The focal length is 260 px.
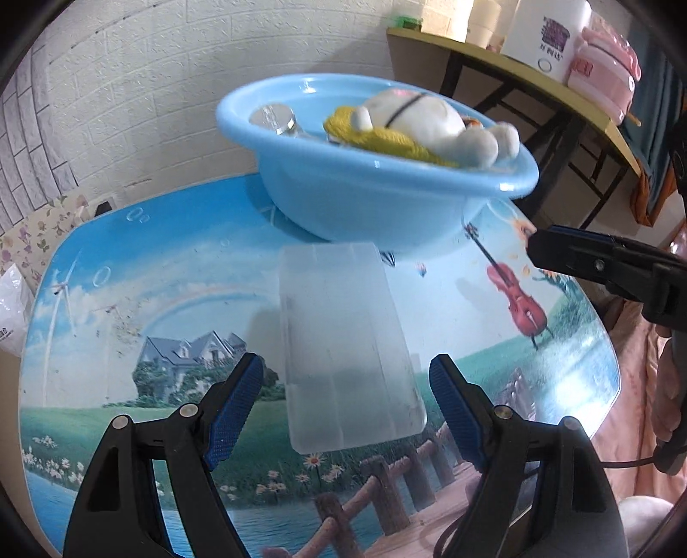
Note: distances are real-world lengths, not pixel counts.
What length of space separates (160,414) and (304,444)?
0.090m

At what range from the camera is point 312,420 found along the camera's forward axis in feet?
0.318

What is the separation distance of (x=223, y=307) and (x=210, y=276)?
1.16 inches

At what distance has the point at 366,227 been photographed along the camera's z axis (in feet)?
0.503

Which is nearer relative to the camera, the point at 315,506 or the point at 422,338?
the point at 315,506

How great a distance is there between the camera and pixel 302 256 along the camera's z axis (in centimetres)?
14.7

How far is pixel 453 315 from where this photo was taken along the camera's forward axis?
0.564 feet

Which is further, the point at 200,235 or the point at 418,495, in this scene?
the point at 200,235

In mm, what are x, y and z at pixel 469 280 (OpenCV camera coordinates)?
(99, -5, 193)

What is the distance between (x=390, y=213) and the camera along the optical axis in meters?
0.138

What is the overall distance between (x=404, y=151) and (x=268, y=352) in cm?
13.7

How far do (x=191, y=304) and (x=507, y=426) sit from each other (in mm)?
180

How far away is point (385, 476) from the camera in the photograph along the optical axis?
108 millimetres

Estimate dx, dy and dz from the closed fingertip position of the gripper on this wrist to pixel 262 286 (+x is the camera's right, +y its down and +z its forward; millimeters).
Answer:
(-54, -35, 37)

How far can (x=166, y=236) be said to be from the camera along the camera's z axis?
186 mm

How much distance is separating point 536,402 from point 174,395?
0.761 ft

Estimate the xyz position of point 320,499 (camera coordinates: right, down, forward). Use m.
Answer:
(-0.012, 0.104, 0.098)

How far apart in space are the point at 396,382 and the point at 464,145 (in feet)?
0.381

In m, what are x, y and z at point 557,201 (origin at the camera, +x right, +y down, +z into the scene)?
(1.205, -0.487, 1.078)

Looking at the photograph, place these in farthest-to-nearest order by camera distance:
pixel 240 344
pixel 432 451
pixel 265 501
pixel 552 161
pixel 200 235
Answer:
pixel 552 161 > pixel 200 235 > pixel 240 344 > pixel 432 451 > pixel 265 501

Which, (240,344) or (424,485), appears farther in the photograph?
(240,344)

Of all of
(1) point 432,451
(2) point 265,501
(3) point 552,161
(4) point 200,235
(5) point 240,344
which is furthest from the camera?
(3) point 552,161

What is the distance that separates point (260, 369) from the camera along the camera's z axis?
0.359 feet

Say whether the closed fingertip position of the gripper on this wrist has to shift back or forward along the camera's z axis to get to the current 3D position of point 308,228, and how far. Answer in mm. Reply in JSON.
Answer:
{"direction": "forward", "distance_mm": 51}

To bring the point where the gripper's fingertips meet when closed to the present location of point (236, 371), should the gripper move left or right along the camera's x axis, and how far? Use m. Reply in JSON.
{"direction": "left", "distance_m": 0.042}

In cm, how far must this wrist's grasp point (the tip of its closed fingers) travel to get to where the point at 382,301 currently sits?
3.3

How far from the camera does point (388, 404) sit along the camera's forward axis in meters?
0.104
